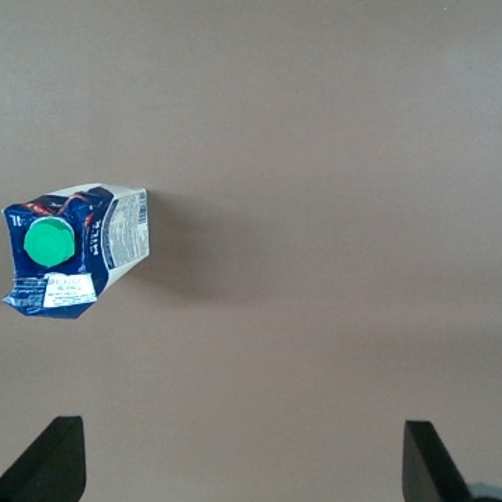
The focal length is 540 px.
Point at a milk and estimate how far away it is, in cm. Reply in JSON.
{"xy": [72, 248], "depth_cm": 36.1}
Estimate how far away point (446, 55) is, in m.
0.552
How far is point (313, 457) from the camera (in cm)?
61.2
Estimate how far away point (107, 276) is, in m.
0.440
